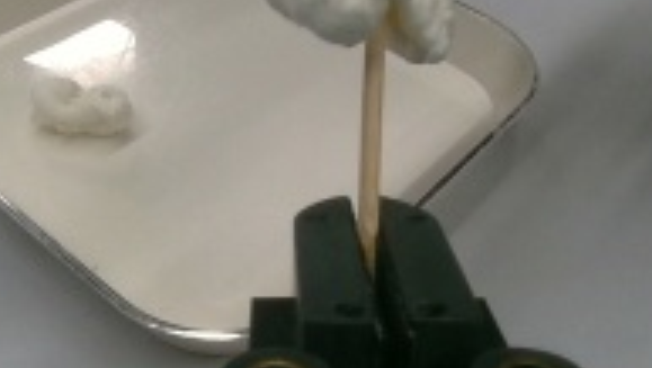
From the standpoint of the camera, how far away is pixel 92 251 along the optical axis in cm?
17.5

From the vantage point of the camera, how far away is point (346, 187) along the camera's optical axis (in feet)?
0.661

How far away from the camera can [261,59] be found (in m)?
0.236

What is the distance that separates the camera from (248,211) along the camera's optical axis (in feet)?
0.626

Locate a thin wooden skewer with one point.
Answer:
(373, 116)

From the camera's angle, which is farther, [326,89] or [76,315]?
[326,89]

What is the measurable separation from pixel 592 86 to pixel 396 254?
18.7 centimetres

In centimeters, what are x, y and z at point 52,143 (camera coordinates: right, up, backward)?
(-7.5, 1.1, -19.8)

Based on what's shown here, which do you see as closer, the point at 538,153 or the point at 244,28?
the point at 538,153

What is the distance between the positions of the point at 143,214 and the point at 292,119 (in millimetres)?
55

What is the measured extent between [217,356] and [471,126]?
0.108m

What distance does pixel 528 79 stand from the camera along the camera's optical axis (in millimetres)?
219

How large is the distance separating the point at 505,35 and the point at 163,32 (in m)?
0.108

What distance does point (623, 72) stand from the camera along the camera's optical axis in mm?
259

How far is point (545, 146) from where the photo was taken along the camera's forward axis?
22.7cm

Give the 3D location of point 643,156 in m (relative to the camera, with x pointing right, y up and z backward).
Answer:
(0.096, 0.008, -0.229)

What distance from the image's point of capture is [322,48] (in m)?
0.243

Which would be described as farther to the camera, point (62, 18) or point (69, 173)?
point (62, 18)
